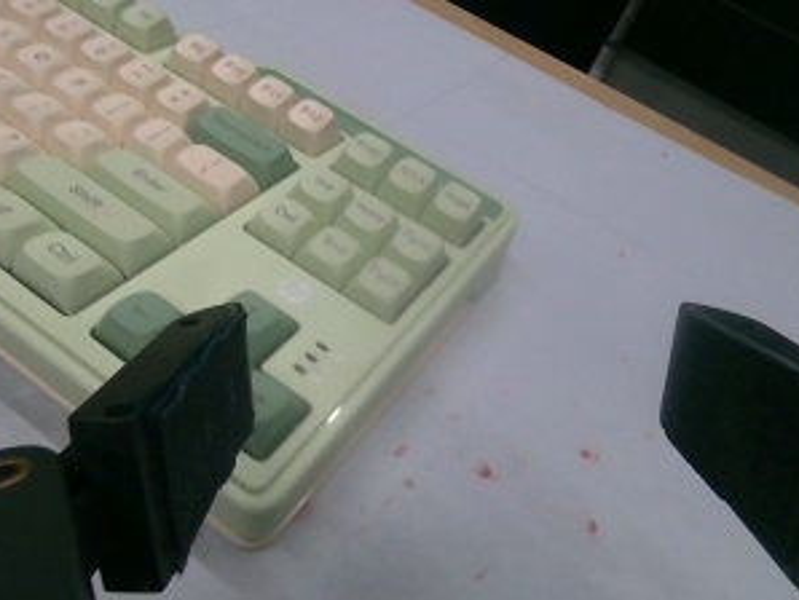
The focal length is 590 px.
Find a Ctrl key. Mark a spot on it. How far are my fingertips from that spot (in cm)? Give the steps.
Where the fingertips would meet: at (457, 355), depth ~ 11.2 cm
Ctrl key: at (63, 271), depth ~ 15.1 cm
Forward = object depth - fingertip depth = 15.1 - 11.2 = 3.9 cm
Right of the fingertips ~ -9.9 cm
Down from the fingertips ~ -1.9 cm
Straight-line distance = sqrt(forward**2 + right**2 + down**2) = sqrt(3.9**2 + (-9.9)**2 + (-1.9)**2) = 10.8 cm
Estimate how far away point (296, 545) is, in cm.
15.0
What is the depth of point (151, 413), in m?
0.067
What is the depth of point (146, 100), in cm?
20.9
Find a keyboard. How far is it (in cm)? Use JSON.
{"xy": [105, 180], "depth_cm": 17.9}
